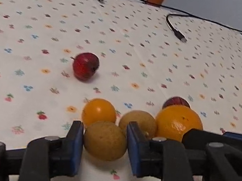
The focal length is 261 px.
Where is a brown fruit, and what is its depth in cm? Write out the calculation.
Pixel: (104, 140)
Opposite edges: (105, 121), (105, 161)
Size in pixels = 161 - 121 = 40 px
Actual size ≈ 2.3 cm
Depth = focal length * actual size / size in pixels = 261 * 2.3 / 40 = 15.0 cm
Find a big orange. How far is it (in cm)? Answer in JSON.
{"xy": [178, 123], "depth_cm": 18.4}
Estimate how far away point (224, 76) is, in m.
0.36
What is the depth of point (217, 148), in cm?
9.2
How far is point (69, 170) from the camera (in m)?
0.10
